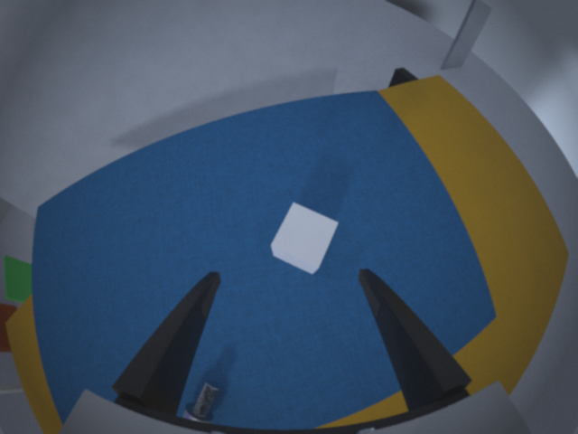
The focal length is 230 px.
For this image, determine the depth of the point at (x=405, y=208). 0.249 m
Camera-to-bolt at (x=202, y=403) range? 0.150 m
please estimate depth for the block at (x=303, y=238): 0.189 m
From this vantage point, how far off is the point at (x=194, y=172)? 0.264 m
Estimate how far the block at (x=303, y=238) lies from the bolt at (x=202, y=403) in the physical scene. 0.187 m
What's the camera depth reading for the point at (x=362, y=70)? 1.540 m
